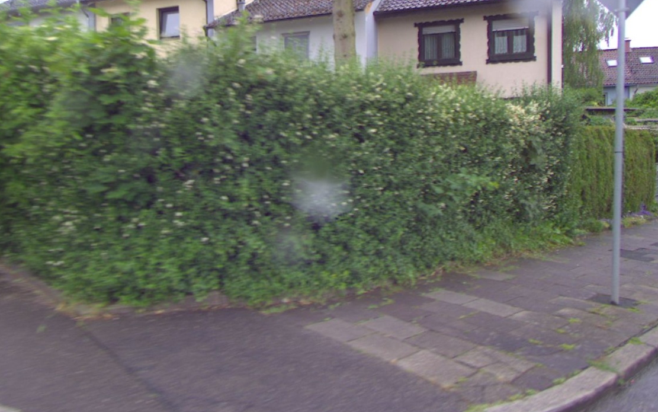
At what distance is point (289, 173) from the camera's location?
550 centimetres

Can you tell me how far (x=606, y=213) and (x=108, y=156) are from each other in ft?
32.1

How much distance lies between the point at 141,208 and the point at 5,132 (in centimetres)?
161

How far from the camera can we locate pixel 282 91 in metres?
5.33

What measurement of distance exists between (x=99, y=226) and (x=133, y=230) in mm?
302

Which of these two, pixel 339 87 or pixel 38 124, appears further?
pixel 339 87

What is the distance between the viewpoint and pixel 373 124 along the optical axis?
6124 mm

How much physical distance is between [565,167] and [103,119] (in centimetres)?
767

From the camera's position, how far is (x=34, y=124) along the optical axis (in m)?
4.81

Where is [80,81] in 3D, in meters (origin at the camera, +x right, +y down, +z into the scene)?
(-2.16, -1.04, 4.81)

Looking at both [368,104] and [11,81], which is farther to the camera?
[368,104]

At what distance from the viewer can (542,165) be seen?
872 centimetres

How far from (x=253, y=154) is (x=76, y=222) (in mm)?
1658

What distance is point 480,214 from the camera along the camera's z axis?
7841 mm

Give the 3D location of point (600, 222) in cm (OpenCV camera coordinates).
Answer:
(442, 21, 1063)

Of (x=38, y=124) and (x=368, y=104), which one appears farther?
(x=368, y=104)

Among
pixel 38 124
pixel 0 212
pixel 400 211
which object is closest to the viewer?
pixel 38 124

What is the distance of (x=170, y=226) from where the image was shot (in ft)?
16.1

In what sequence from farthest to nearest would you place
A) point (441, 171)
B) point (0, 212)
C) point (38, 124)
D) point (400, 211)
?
point (441, 171), point (400, 211), point (0, 212), point (38, 124)

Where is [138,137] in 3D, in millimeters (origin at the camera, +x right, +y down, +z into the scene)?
(-1615, -549, 4815)

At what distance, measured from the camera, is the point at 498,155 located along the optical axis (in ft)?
26.3

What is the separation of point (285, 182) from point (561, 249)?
16.5 feet

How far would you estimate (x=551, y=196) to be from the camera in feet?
30.5
